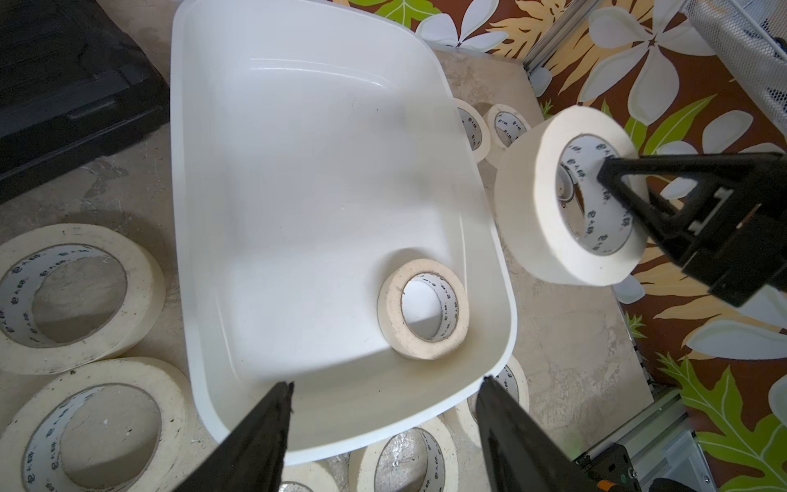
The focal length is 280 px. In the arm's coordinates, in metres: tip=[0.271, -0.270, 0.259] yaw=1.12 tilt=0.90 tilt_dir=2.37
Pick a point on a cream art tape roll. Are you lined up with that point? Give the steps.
Cream art tape roll: pixel (594, 255)
Spot straight below the gripper: (310, 368)
Gap right in the image ≈ 0.156 m
Gap up in the image ≈ 0.071 m
Image right, in the arm's axes = (cos(yaw), sin(yaw)) = (cos(1.12), sin(1.12)) = (0.436, 0.900)
Image up, in the arm's axes = (-sin(yaw), cos(yaw)) = (-0.900, 0.436)
Move = gap right × image right + gap up × image up = 0.156 × (0.436, 0.900) + 0.071 × (-0.900, 0.436) = (0.004, 0.171) m
Goal = tip + move = (0.271, -0.270) + (0.004, 0.171) = (0.275, -0.099) m
Length of the move = √(0.004² + 0.171²) = 0.171 m
Lined up (within 0.02 m)? 0.171 ≥ 0.02, so no
